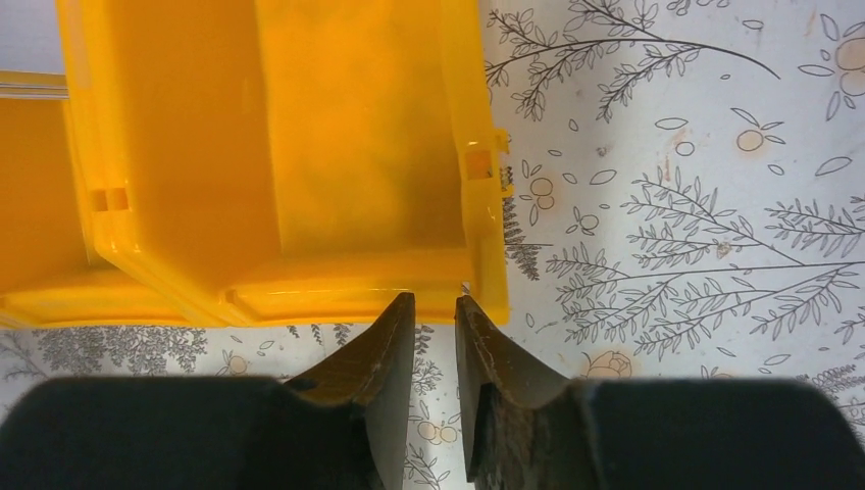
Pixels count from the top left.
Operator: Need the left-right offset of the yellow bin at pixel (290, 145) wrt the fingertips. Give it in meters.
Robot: 0.067 meters left
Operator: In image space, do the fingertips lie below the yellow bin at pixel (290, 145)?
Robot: yes
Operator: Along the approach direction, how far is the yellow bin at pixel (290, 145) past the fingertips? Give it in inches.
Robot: roughly 3.4 inches
